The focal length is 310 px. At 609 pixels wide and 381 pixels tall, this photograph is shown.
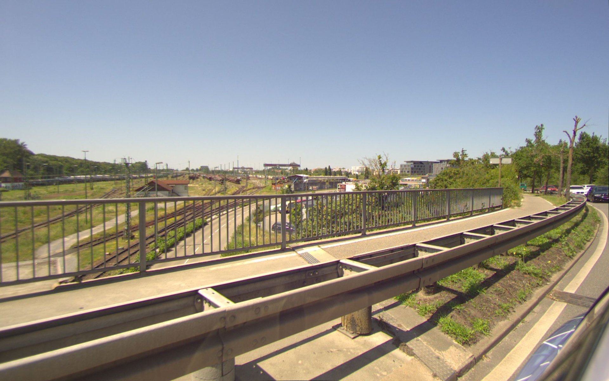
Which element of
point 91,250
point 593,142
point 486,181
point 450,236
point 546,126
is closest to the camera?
point 450,236

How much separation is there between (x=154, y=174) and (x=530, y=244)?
1526 inches

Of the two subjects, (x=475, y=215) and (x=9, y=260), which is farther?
(x=9, y=260)

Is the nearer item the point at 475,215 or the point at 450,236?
the point at 450,236

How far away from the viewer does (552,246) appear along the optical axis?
20.5 ft

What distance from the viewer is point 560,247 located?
633 cm

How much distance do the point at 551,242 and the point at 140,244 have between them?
4531 centimetres

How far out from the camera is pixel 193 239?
44475 millimetres

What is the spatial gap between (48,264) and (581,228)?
42154 mm

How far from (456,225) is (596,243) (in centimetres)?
307

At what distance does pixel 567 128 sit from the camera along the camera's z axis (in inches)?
780

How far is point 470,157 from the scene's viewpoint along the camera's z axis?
156 ft

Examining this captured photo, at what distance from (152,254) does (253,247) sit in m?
11.0

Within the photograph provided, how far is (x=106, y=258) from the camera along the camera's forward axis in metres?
35.2

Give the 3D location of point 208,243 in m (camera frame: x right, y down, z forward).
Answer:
(-12.52, 7.31, 42.72)

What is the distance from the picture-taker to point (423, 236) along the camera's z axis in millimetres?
7259

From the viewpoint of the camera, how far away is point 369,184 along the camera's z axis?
18421mm

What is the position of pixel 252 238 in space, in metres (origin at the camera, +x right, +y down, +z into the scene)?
(-6.46, 6.69, 42.49)

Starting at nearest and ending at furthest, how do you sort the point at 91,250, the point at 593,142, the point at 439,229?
the point at 439,229
the point at 91,250
the point at 593,142

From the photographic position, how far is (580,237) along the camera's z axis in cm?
742

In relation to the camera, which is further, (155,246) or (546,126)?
(546,126)

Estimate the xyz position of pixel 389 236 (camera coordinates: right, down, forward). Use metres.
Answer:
(2.03, 1.07, 7.13)

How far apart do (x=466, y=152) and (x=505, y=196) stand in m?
36.6
